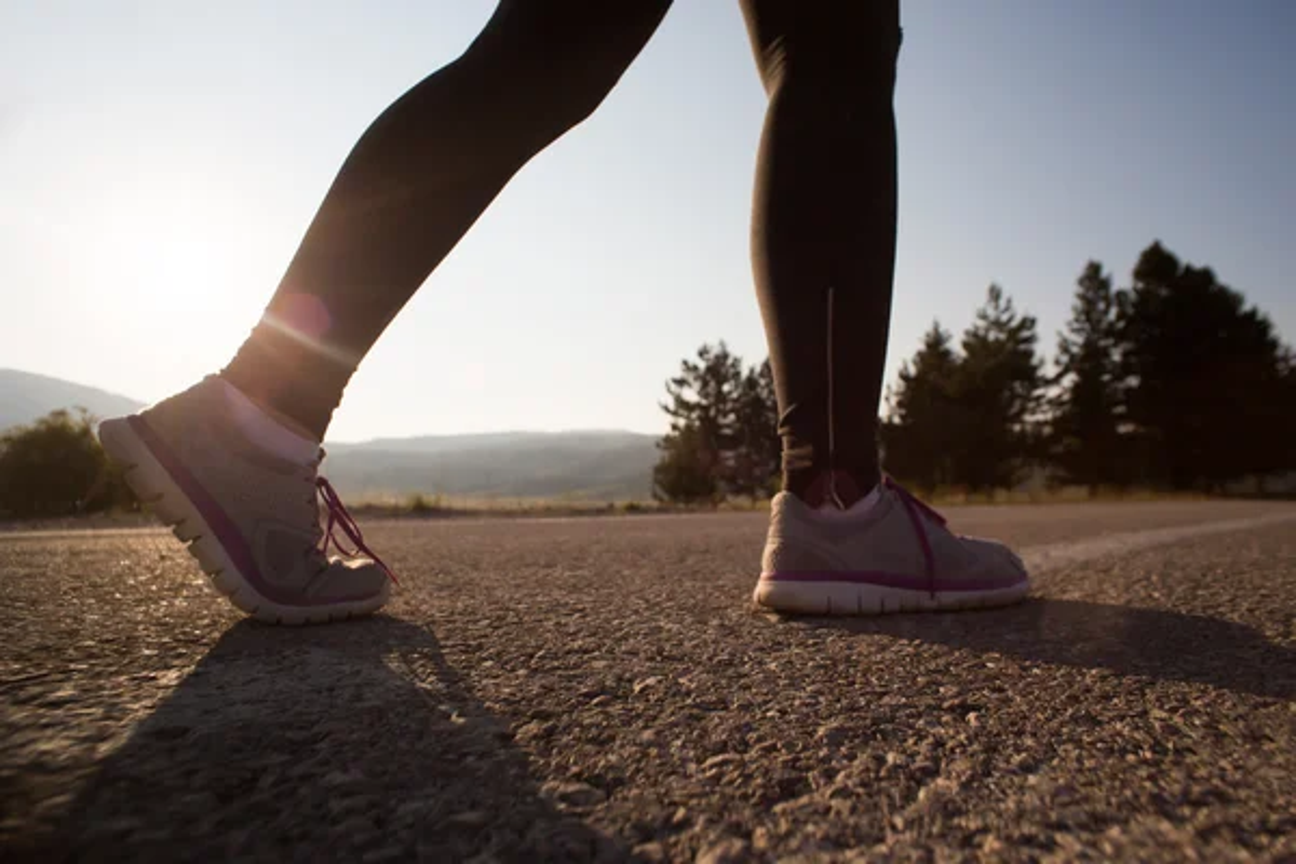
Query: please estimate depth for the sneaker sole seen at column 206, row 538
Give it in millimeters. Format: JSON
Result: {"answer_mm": 733}
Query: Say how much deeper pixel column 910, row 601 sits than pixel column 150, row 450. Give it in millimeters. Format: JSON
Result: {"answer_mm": 111}
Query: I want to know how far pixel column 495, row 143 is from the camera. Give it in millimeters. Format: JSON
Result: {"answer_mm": 784}
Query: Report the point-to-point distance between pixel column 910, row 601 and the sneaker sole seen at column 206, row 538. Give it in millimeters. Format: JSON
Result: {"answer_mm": 632}
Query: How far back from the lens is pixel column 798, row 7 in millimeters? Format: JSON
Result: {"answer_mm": 878}
